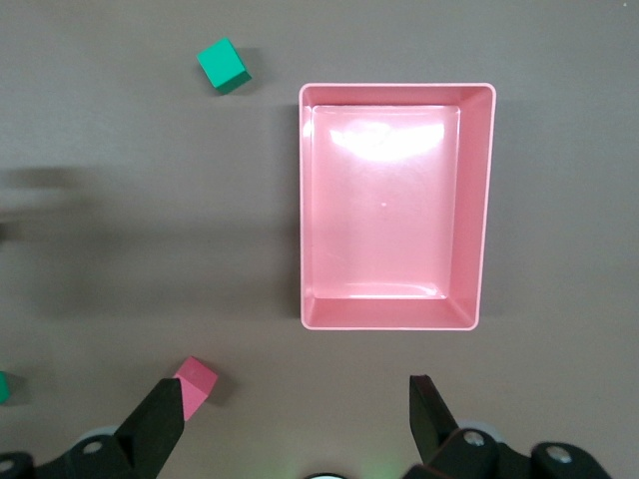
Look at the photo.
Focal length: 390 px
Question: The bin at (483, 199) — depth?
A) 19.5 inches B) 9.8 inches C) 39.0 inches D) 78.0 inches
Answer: A

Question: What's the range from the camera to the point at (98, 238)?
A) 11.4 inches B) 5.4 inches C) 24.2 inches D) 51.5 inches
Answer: C

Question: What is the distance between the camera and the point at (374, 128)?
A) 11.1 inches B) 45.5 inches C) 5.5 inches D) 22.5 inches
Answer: D

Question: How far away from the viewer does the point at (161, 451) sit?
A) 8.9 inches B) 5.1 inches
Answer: B

